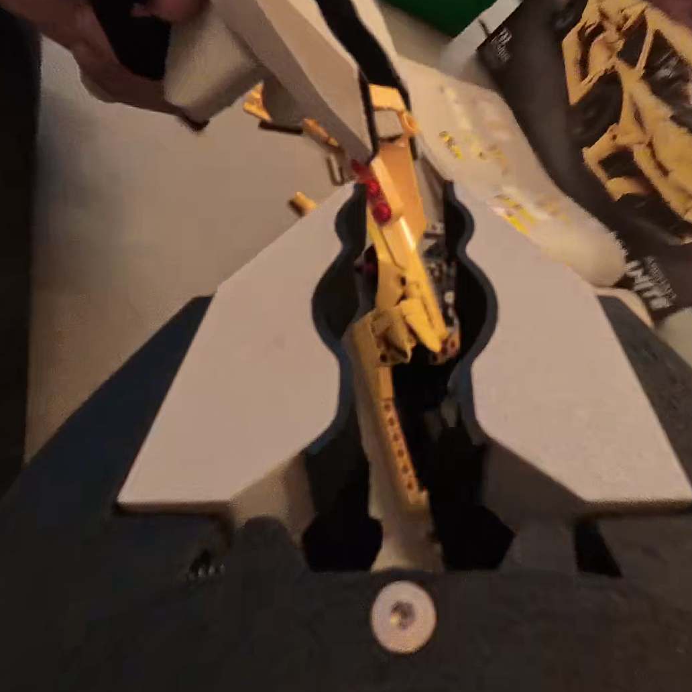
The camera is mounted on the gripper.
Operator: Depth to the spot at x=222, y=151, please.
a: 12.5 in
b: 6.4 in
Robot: a
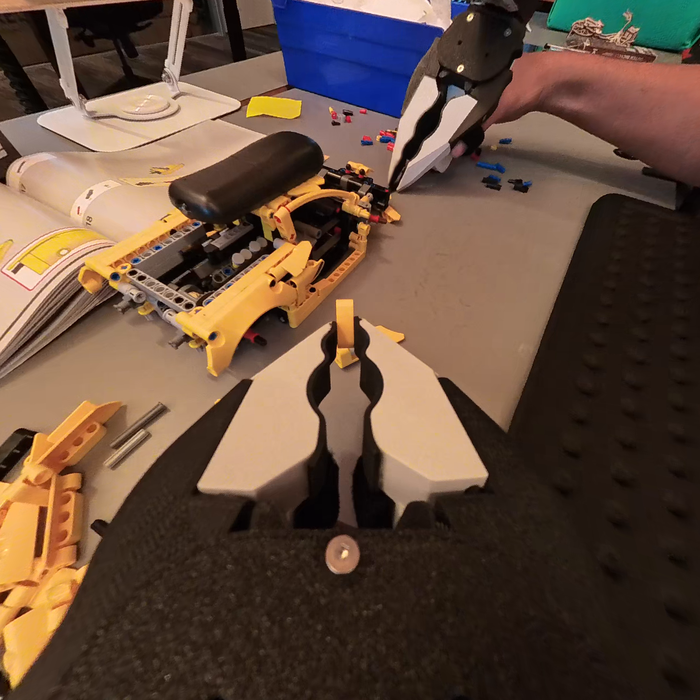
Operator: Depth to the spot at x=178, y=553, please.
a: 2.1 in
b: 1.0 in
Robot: a
